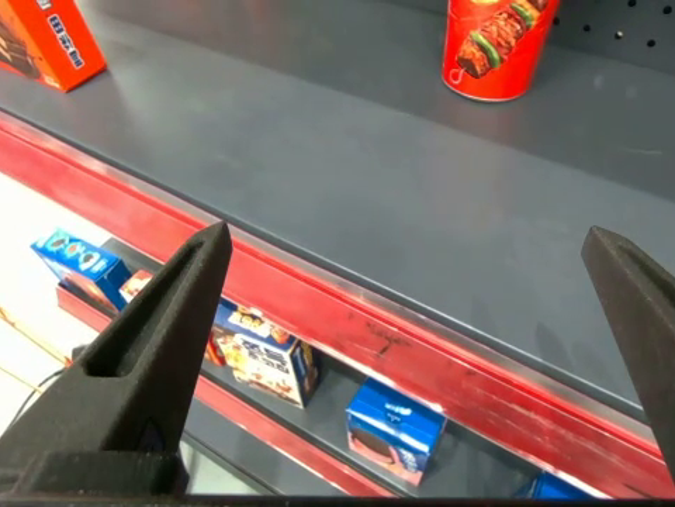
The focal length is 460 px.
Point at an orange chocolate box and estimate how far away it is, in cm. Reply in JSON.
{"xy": [28, 35], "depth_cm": 32.0}
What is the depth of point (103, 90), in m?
0.36
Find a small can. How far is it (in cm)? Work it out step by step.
Location: (497, 33)
Edges: (445, 50), (540, 50)
Apparent span = 540 - 445 = 95 px
Physical span ~ 6.9 cm
Depth = focal length * physical span / apparent span = 460 * 6.9 / 95 = 33.4 cm
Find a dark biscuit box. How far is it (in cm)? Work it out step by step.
Location: (397, 427)
Edges: (347, 407), (431, 451)
Apparent span = sqrt((431 - 347)**2 + (451 - 407)**2) = 95 px
Physical span ~ 9.3 cm
Depth = focal length * physical span / apparent span = 460 * 9.3 / 95 = 45.0 cm
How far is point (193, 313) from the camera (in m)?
0.10
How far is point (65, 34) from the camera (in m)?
0.34
